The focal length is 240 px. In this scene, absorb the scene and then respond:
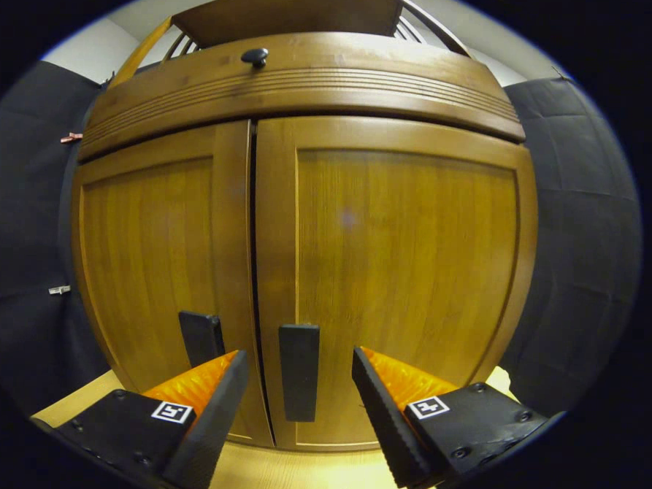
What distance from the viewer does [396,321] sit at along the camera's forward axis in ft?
0.56

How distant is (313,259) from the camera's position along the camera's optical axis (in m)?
0.17

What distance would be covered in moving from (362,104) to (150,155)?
0.618 feet

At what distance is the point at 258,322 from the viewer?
0.18m

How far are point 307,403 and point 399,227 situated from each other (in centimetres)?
18.7

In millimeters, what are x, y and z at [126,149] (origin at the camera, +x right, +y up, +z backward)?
(-189, 109, -148)

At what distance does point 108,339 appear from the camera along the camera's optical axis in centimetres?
18.0

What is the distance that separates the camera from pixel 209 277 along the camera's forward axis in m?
0.17

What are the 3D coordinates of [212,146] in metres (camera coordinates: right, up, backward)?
(-0.087, 0.089, -0.154)

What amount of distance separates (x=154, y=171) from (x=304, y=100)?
14.5cm

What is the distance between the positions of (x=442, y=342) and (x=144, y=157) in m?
0.33

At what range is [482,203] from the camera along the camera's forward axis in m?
0.16

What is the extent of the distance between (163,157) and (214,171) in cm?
5.7

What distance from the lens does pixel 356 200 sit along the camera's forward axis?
159 millimetres

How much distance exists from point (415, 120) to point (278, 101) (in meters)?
0.11

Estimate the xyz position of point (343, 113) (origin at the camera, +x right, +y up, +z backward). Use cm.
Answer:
(1.7, 11.7, -15.8)

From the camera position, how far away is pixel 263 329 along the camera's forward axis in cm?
17.0

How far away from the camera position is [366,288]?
16.8cm
